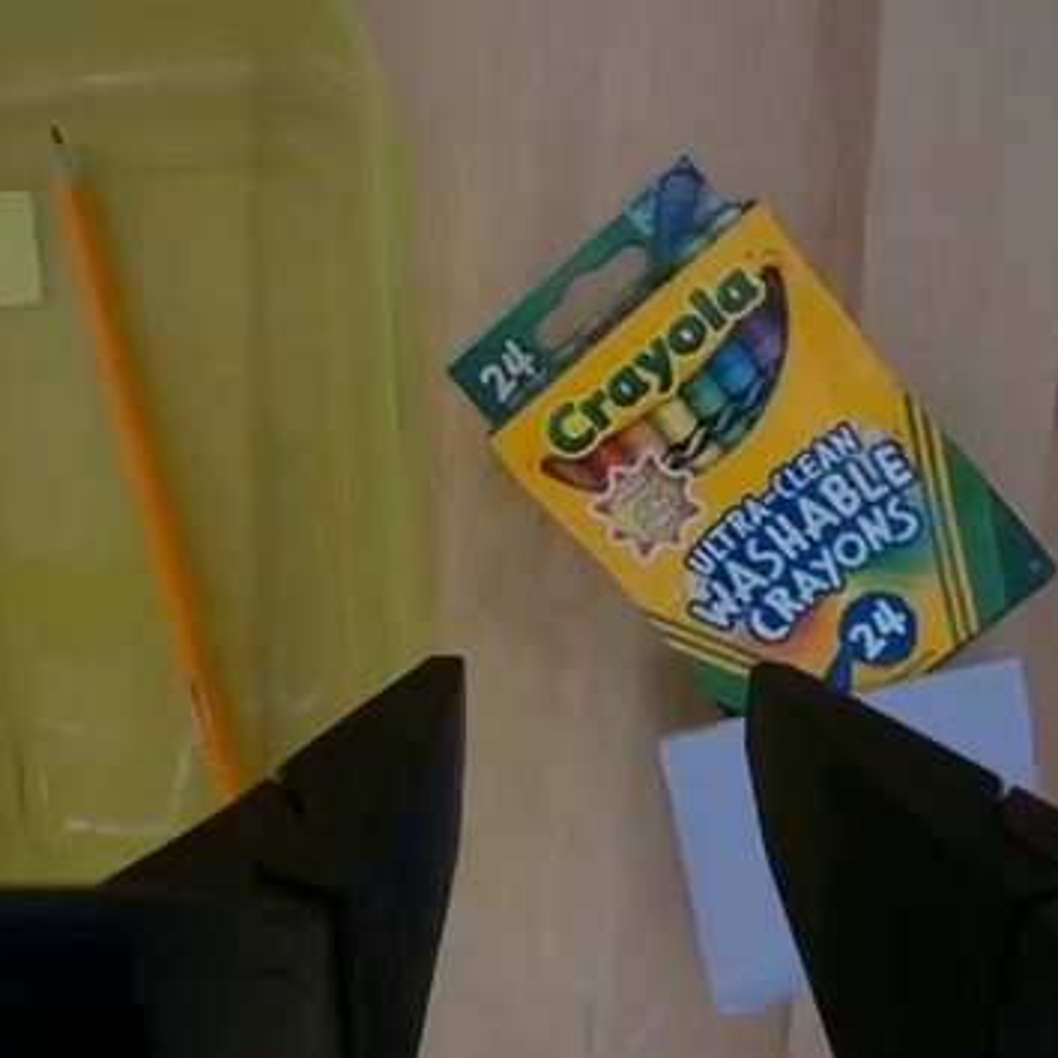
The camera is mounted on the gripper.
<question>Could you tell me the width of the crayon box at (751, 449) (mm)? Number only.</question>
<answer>69</answer>
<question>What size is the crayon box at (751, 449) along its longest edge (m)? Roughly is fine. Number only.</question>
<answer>0.12</answer>
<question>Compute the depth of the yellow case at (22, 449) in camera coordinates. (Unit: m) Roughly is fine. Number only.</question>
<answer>0.23</answer>
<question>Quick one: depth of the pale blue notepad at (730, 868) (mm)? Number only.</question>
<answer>209</answer>
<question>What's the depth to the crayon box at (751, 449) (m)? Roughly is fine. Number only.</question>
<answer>0.20</answer>
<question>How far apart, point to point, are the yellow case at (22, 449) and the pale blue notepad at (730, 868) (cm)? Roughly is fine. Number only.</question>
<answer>19</answer>
